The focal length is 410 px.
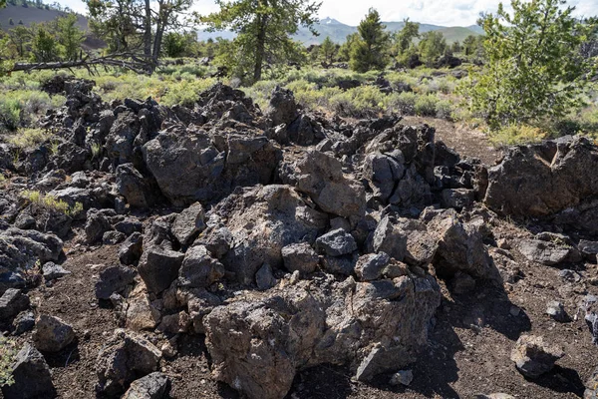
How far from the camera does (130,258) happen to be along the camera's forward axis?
4.84 metres

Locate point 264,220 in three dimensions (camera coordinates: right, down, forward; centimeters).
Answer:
(-40, 25, 478)

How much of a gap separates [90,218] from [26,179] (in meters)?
2.71

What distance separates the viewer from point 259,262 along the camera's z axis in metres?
4.44

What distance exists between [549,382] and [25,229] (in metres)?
6.41

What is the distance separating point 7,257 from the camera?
463 centimetres

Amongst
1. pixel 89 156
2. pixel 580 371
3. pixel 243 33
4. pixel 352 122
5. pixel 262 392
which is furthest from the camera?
pixel 243 33

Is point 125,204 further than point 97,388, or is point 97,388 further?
point 125,204

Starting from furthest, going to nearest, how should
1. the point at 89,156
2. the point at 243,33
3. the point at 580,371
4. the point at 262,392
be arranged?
1. the point at 243,33
2. the point at 89,156
3. the point at 580,371
4. the point at 262,392

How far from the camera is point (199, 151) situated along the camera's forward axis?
613cm

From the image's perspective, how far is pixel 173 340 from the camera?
3873 millimetres

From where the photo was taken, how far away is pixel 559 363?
13.6ft

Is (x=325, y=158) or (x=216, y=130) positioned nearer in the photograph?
(x=325, y=158)

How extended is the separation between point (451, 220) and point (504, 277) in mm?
1159

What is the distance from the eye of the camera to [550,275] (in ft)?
18.6

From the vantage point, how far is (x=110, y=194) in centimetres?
624

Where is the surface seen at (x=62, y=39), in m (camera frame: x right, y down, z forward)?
(-19.59, -13.24, 33.84)

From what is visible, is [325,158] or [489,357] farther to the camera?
[325,158]

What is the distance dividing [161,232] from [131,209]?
177 cm

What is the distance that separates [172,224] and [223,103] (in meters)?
4.49

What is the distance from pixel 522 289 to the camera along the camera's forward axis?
5.31m

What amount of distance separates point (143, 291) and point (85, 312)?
0.61 m

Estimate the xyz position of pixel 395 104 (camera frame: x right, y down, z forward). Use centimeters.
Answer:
(342, -338, 1454)
